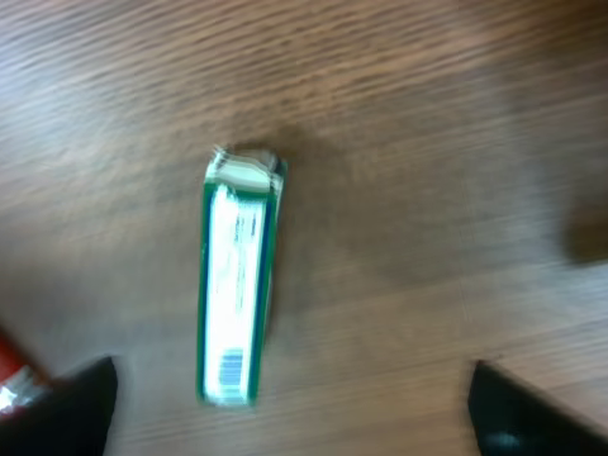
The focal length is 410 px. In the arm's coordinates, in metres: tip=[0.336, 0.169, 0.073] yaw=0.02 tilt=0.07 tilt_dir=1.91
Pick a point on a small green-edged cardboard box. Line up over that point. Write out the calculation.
Small green-edged cardboard box: at (252, 210)
Where the gripper would land: (297, 239)
Error right in the picture: about -0.015 m
Error up in the picture: about 0.023 m
Picture right, in the arm's axes = (cos(yaw), sin(yaw)) = (cos(0.02), sin(0.02)) = (1.000, 0.020)
Picture up, in the arm's axes = (-sin(yaw), cos(yaw)) = (-0.020, 1.000)
Move = error right * picture right + error up * picture up = -0.015 * (1.000, 0.020) + 0.023 * (-0.020, 1.000) = (-0.015, 0.023) m
New position = tip + move = (0.336, 0.169) + (-0.015, 0.023) = (0.321, 0.192) m
Length of the move = sqrt((-0.015)^2 + 0.023^2) = 0.027 m
Lined up before the move (within 0.02 m)? 0.027 >= 0.02, so no
